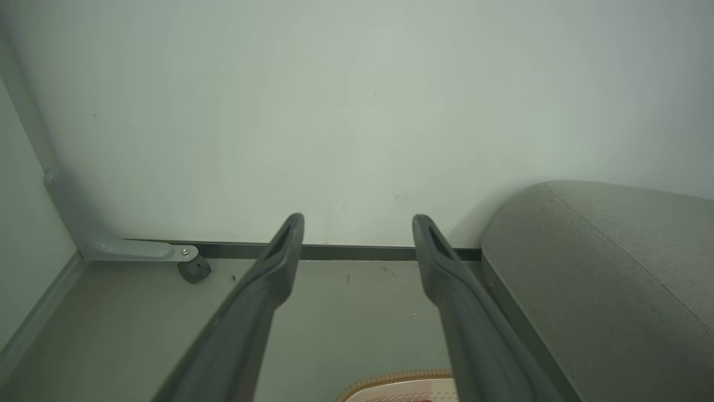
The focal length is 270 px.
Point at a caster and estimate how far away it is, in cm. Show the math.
Pixel: (194, 269)
Opposite edges: (182, 275), (208, 262)
Size in pixels = √((208 - 182)² + (275 - 262)²) = 29 px
Physical size ≈ 5.9 cm
Distance = focal length · physical size / size in pixels = 270 · 5.9 / 29 = 54.9 cm
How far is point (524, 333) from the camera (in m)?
0.563
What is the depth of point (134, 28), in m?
0.361
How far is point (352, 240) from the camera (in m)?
0.697
